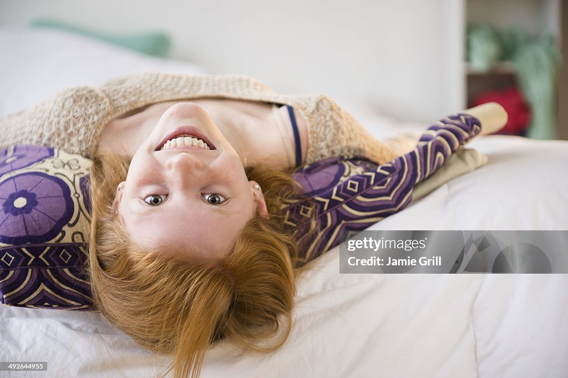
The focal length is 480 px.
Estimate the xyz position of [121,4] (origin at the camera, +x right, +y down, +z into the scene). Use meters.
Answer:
(-0.78, -0.89, 2.31)

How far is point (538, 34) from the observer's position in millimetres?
2670

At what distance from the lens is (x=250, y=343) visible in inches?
30.3

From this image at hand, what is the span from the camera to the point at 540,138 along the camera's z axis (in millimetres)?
2455

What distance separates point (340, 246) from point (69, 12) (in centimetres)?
200

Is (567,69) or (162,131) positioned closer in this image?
(162,131)

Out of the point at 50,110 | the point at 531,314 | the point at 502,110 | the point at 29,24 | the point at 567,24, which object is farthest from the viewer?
the point at 567,24

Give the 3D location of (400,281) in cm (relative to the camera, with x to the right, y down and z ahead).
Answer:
(21, 16, 85)

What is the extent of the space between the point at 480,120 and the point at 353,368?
2.20ft

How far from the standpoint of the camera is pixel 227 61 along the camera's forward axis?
2.46 meters

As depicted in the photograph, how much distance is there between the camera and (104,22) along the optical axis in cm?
231

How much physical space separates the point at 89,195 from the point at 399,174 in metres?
0.60

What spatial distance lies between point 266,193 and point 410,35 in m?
1.96

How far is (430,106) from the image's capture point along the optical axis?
2.67m

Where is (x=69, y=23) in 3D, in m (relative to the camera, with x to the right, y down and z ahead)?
(-1.02, -0.78, 2.26)

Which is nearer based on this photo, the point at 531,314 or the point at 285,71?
the point at 531,314

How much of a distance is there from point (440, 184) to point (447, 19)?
184 centimetres

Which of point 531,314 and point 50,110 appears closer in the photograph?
point 531,314

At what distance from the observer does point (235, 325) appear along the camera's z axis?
787 mm

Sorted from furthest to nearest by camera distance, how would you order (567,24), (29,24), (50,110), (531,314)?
1. (567,24)
2. (29,24)
3. (50,110)
4. (531,314)

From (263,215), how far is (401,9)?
204 centimetres

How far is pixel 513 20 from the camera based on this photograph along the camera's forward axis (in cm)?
266

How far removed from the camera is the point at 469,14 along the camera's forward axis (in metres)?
2.64
